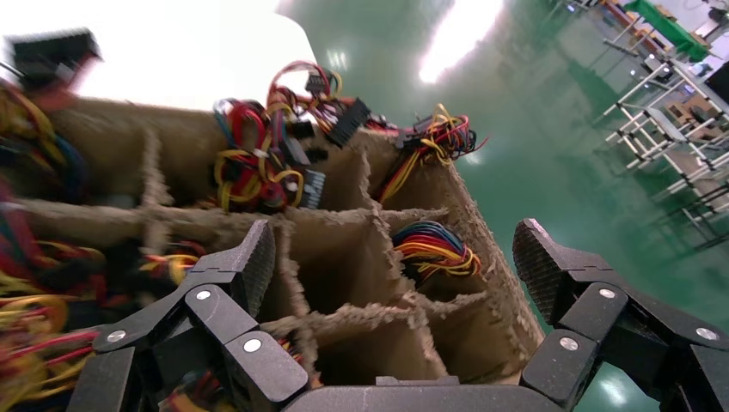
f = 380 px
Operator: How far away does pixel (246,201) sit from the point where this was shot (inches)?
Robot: 12.2 in
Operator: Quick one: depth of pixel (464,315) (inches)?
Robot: 13.8 in
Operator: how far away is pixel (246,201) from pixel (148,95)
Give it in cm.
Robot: 43.4 cm
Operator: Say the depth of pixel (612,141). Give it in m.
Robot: 3.257 m
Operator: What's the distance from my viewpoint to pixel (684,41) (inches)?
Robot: 131.5 in
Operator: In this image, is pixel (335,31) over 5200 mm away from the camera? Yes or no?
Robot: No
